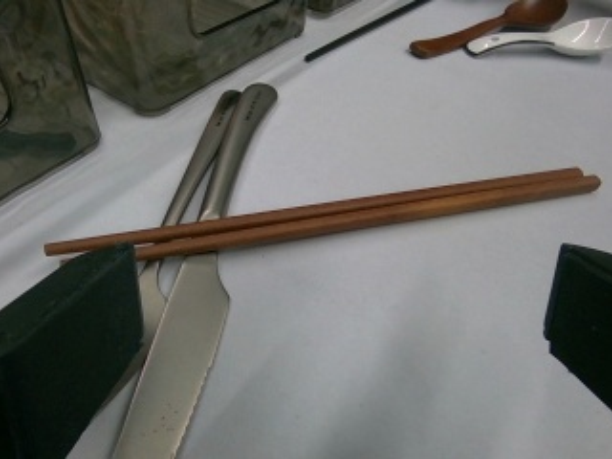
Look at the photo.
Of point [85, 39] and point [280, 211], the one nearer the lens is point [280, 211].
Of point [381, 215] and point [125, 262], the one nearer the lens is point [125, 262].
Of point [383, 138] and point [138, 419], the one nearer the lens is point [138, 419].
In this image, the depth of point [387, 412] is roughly 0.133 metres.
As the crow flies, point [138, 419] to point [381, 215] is 0.117 metres.
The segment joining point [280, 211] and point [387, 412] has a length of 0.085 metres.
